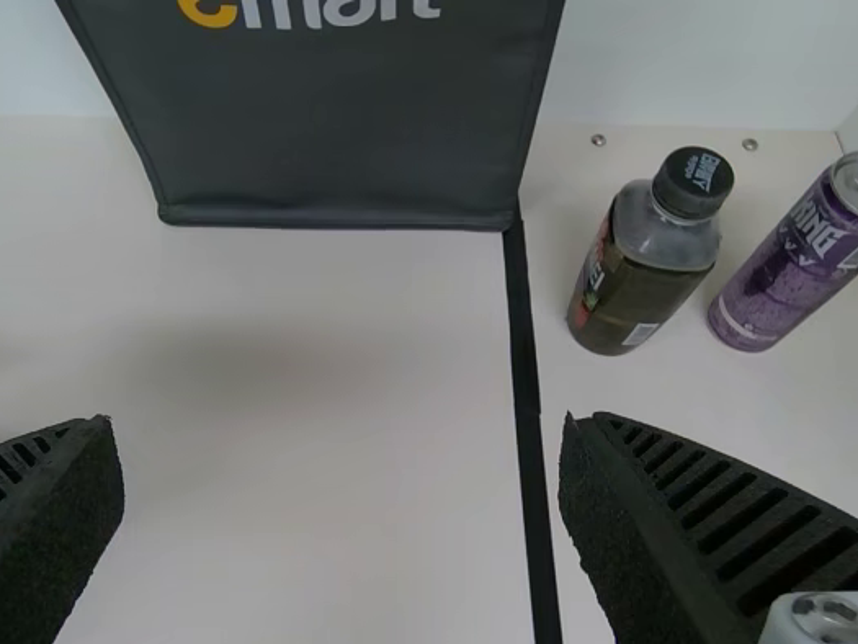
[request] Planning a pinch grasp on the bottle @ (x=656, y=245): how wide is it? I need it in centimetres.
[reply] I'd say 7.0 centimetres.
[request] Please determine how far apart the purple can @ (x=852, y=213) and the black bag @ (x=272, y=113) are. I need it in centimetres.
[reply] Approximately 36.9 centimetres.
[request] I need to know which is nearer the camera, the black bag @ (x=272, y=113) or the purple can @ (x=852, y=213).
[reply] It's the purple can.
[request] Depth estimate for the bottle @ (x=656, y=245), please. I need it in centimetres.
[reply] Somewhere near 38.3 centimetres.
